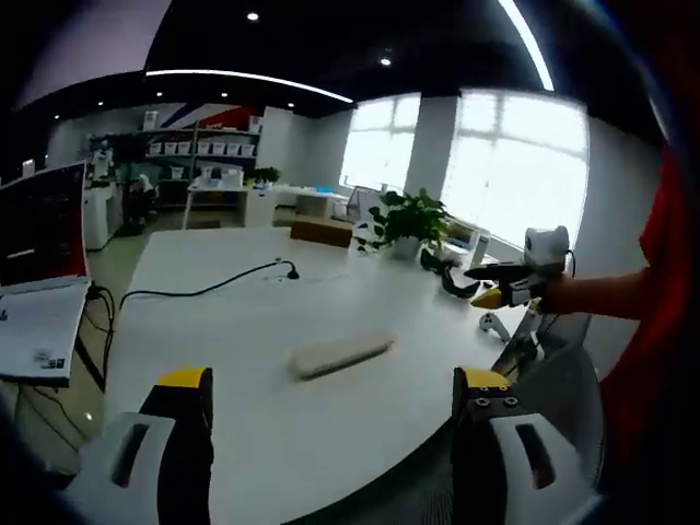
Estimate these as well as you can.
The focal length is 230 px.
Query: How far away does the point at (469,212) sit from the point where this was shot in m? Answer in JSON.
Result: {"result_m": 2.53}
Query: is the point at (412,170) behind the point at (236,283) depth-wise
Answer in JSON.
Result: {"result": true}
Query: Checking: how far is the point at (412,170) from the point at (405,234) in m? Answer in JSON.
Result: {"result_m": 2.52}
Query: Tell me if the point at (352,90) is farther away than the point at (242,115). Answer in JSON.
Result: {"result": false}
Query: From the camera, how far is the point at (405,234) in m? Answer in JSON.
Result: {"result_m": 1.10}
Query: Judge whether the point at (288,105) lies more than 8.2 metres away from the camera. Answer in JSON.
Result: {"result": false}
